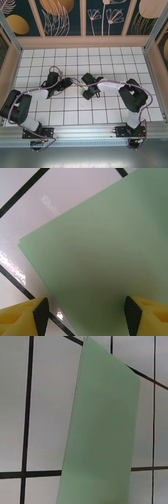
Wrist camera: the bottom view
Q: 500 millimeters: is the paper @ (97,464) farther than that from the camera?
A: nope
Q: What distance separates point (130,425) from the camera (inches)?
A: Approximately 11.4 inches.
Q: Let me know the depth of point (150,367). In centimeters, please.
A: The depth is 33.4 centimeters.
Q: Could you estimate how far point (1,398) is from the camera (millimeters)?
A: Close to 156 millimeters.
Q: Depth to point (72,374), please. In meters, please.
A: The depth is 0.212 meters.
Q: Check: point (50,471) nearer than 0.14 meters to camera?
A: nope
